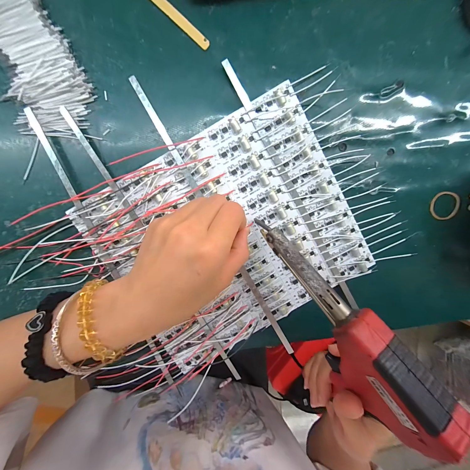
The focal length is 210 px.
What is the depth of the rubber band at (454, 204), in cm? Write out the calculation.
Edges: (429, 206), (460, 206)
Real size ≈ 3.3 cm
Apparent size = 460 − 429 = 31 px
Depth = focal length × real size ÷ apparent size = 210 × 3.3 ÷ 31 = 22.4 cm
